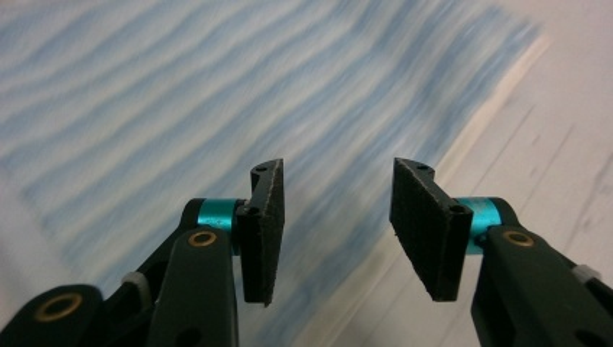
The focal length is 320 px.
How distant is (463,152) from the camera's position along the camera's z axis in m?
0.147

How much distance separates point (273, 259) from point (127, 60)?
160 mm

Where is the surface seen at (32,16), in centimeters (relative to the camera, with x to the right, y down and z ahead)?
(-17.5, -10.0, 20.0)

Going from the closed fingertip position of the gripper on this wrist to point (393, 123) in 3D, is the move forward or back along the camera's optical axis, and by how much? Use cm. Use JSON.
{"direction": "forward", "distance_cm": 4.2}

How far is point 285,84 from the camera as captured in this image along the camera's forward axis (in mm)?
168

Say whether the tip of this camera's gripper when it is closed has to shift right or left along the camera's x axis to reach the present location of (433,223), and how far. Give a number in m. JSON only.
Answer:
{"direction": "right", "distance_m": 0.020}

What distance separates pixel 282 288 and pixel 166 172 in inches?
2.87

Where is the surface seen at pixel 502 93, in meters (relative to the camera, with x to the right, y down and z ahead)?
(0.104, -0.043, 0.166)

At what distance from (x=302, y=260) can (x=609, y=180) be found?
14.2 centimetres

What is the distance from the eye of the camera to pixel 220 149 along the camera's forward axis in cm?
14.7

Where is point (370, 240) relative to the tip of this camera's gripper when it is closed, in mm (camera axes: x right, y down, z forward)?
(17, 20, 13)

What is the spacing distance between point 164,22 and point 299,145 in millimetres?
126

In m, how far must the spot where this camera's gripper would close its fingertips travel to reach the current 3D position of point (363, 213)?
0.026

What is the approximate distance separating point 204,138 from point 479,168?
0.422ft

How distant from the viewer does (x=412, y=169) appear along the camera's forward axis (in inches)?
3.40

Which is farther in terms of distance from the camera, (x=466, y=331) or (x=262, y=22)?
(x=262, y=22)

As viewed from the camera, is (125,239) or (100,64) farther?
(100,64)

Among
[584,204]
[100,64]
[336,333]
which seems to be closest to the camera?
[336,333]

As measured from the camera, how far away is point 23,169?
0.143 m

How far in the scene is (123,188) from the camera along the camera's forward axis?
0.137 m

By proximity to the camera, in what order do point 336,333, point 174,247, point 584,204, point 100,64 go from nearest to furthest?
point 174,247, point 336,333, point 584,204, point 100,64

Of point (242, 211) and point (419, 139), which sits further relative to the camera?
point (419, 139)

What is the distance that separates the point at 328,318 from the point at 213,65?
0.141 m

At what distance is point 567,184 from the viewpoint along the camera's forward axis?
139 millimetres

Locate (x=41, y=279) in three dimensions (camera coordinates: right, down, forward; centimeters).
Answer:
(-10.1, 4.1, 11.9)

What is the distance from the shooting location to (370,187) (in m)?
0.138

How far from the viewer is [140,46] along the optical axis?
0.600 feet
